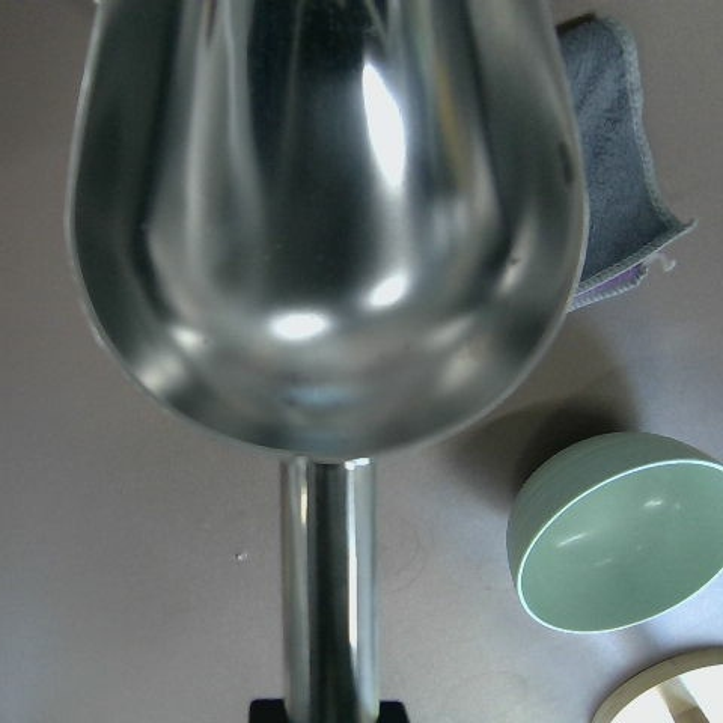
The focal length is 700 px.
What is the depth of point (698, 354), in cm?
38.6
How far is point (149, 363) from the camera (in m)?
0.127
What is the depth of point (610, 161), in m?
0.311
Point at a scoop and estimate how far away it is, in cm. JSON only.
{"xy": [330, 210], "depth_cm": 12.2}
